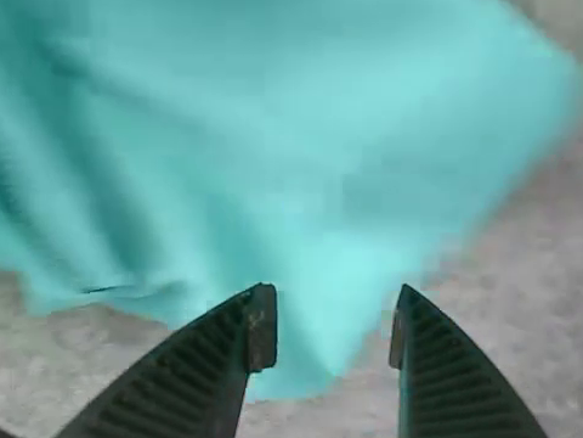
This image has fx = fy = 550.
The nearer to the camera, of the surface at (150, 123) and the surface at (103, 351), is the surface at (150, 123).
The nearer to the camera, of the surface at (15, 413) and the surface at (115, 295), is the surface at (115, 295).
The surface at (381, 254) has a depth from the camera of 0.184 meters.
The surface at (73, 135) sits 0.165 meters from the camera.
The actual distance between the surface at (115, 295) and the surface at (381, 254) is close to 0.094 meters.
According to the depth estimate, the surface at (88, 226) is 0.179 meters from the camera.
